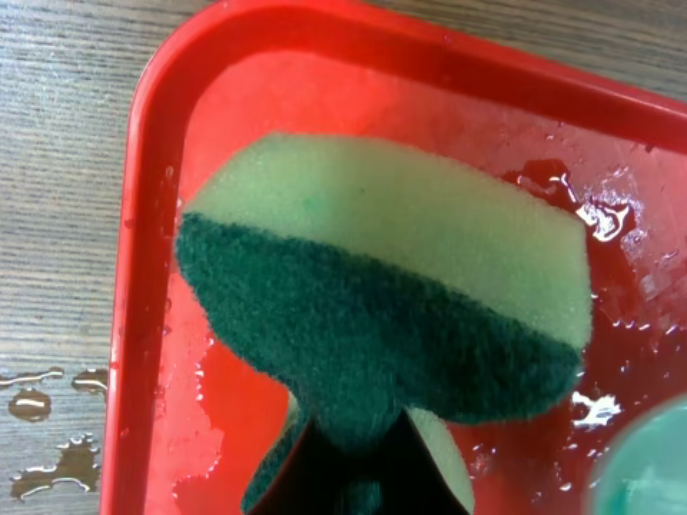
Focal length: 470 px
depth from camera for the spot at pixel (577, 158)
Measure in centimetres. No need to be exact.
17

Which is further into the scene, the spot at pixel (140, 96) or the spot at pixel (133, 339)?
spot at pixel (133, 339)

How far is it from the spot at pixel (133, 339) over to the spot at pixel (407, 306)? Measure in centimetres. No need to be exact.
12

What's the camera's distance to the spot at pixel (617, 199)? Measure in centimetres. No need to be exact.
18

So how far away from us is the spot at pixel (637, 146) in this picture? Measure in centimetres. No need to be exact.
17

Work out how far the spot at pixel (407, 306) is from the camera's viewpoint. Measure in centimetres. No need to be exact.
7

